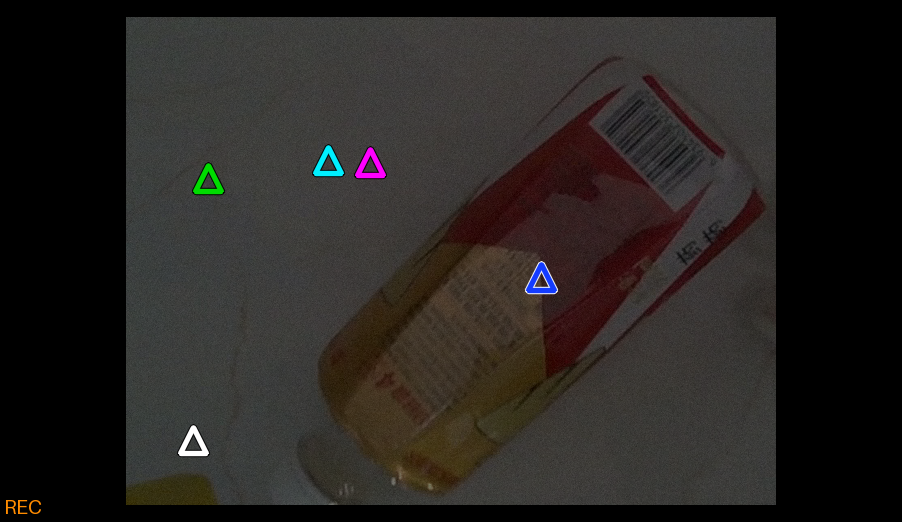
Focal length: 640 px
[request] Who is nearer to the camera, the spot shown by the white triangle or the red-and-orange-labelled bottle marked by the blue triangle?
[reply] red-and-orange-labelled bottle marked by the blue triangle
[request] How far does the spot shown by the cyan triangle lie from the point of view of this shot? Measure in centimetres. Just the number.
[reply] 27
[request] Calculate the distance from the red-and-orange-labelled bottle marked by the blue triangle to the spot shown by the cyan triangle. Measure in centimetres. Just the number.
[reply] 13
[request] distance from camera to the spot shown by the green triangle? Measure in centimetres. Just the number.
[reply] 29
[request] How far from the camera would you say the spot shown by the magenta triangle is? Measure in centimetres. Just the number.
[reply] 26
